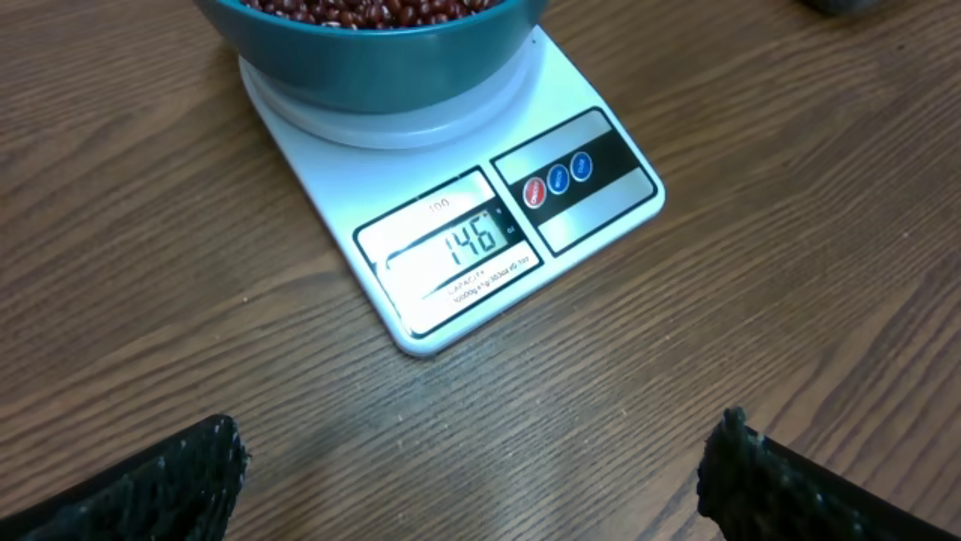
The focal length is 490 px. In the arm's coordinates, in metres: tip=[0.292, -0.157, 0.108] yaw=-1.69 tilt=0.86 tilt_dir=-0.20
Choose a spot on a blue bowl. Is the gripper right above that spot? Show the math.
Blue bowl: pixel (352, 69)
Where the gripper would land: (453, 461)
Offset right in the picture ≈ -0.042 m
Offset up in the picture ≈ 0.121 m
Picture right, in the arm's axes = (cos(yaw), sin(yaw)) = (cos(-1.69), sin(-1.69)) = (-0.119, -0.993)
Picture up, in the arm's axes = (-sin(yaw), cos(yaw)) = (0.993, -0.119)
Move = offset right * picture right + offset up * picture up = -0.042 * (-0.119, -0.993) + 0.121 * (0.993, -0.119) = (0.125, 0.027) m
Target = tip + move = (0.292, -0.157) + (0.125, 0.027) = (0.417, -0.130) m
Length of the move = sqrt(0.125^2 + 0.027^2) = 0.128 m
Lined up (within 0.02 m)? 0.128 >= 0.02, so no
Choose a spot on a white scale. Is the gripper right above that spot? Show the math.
White scale: pixel (472, 193)
Where the gripper would land: (453, 461)
Offset right in the picture ≈ 0.004 m
Offset up in the picture ≈ 0.115 m
Picture right, in the arm's axes = (cos(yaw), sin(yaw)) = (cos(-1.69), sin(-1.69)) = (-0.119, -0.993)
Picture up, in the arm's axes = (-sin(yaw), cos(yaw)) = (0.993, -0.119)
Move = offset right * picture right + offset up * picture up = 0.004 * (-0.119, -0.993) + 0.115 * (0.993, -0.119) = (0.114, -0.018) m
Target = tip + move = (0.292, -0.157) + (0.114, -0.018) = (0.406, -0.175) m
Length of the move = sqrt(0.114^2 + (-0.018)^2) = 0.115 m
Lined up (within 0.02 m)? 0.115 >= 0.02, so no
